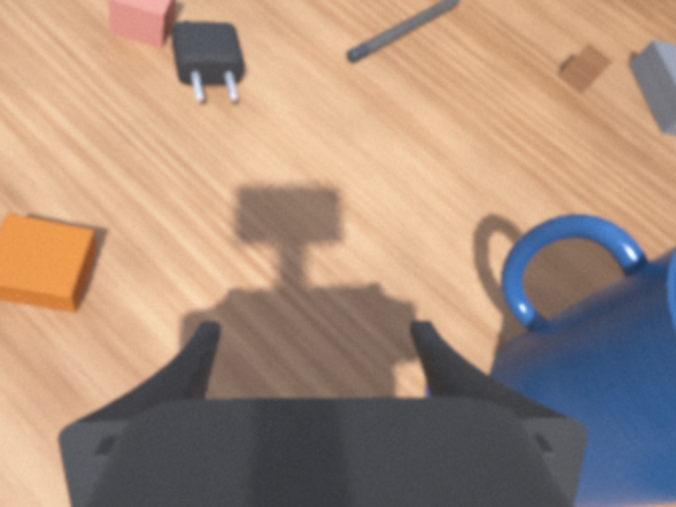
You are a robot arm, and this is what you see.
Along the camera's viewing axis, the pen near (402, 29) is 14.6 inches out.
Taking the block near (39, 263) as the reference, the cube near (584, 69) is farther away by 7.3 inches.
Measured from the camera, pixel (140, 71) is 11.6 inches away.
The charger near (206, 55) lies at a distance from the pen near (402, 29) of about 6.0 inches.
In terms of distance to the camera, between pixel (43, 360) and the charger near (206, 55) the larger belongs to the charger near (206, 55).
